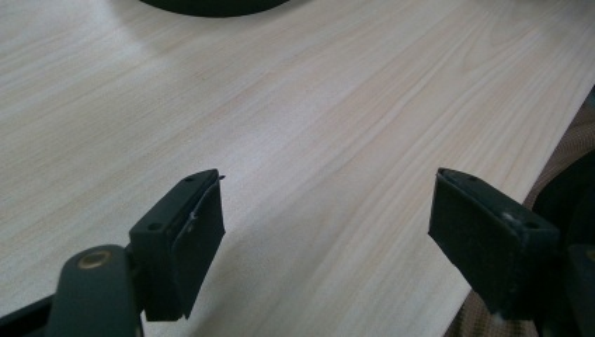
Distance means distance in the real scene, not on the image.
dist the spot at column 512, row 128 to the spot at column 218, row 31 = 0.185m
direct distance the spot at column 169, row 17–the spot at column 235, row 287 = 0.152m
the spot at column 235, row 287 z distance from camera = 0.122m
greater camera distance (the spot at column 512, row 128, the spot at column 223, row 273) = The spot at column 512, row 128
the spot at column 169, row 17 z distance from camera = 0.173m
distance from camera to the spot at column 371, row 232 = 0.141m
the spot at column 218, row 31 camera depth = 0.176m
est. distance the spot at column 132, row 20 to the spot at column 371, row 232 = 0.171m
